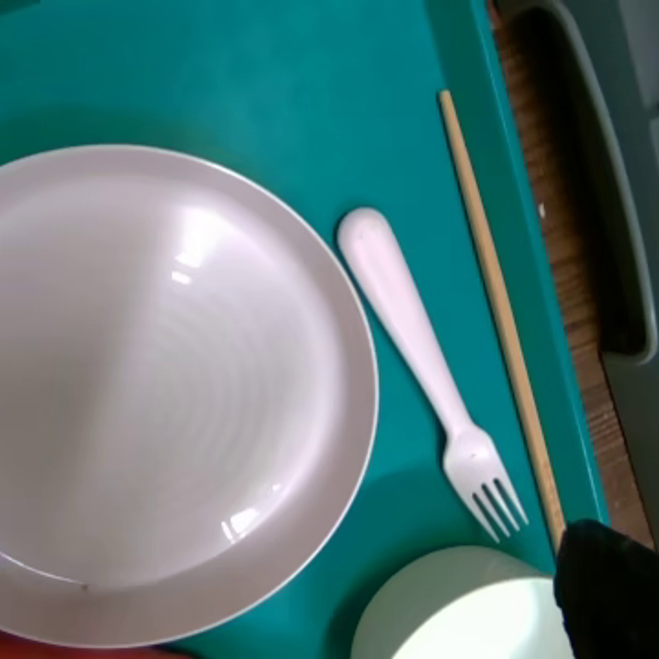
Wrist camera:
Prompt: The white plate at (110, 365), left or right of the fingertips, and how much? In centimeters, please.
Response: Left 6.1 cm.

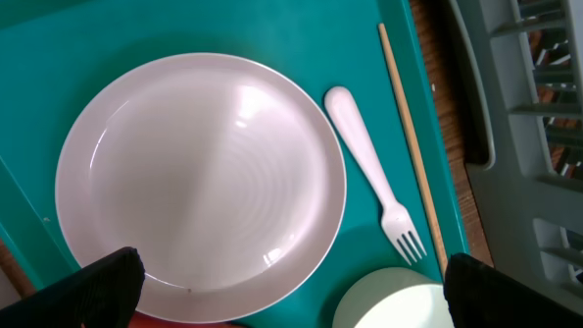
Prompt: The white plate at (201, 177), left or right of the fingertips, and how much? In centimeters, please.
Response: Left 6.5 cm.

